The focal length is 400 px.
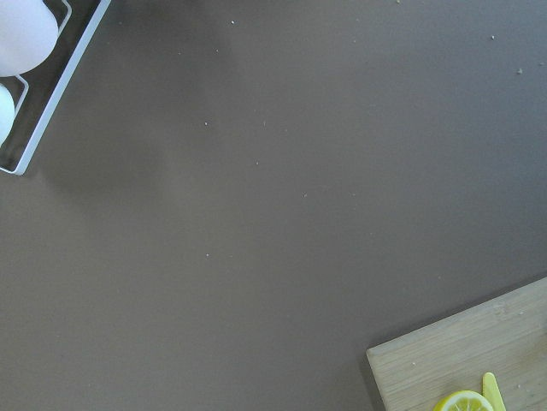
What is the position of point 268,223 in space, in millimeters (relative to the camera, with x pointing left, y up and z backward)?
(5, -16, -407)

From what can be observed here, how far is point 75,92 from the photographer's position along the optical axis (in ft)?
1.305

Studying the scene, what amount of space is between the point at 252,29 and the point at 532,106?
1.042ft

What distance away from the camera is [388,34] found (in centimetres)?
42.8

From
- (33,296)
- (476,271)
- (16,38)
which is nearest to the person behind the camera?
(16,38)

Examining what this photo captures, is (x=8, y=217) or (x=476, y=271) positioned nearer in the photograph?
(x=8, y=217)

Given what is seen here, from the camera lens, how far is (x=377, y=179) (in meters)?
0.419

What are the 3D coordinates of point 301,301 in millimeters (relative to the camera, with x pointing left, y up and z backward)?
(-28, -96, -406)

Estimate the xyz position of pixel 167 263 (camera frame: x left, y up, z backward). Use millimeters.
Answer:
(107, -55, -397)

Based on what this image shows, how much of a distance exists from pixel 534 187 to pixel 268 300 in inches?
12.38

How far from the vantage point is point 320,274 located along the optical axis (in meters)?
0.409

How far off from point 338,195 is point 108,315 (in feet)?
0.853

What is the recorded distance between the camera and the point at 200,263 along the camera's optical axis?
39.9cm

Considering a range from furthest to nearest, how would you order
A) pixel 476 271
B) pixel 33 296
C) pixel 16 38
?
pixel 476 271 > pixel 33 296 > pixel 16 38

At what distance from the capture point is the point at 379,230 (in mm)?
417

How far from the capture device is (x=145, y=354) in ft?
1.281

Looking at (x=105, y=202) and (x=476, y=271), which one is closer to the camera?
(x=105, y=202)

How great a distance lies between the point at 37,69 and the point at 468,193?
1.511 feet

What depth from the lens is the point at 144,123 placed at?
40.2 cm

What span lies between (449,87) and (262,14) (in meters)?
0.215

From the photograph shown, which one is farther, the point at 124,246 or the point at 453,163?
the point at 453,163

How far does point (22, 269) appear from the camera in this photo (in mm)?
385

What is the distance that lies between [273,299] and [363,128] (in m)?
0.201
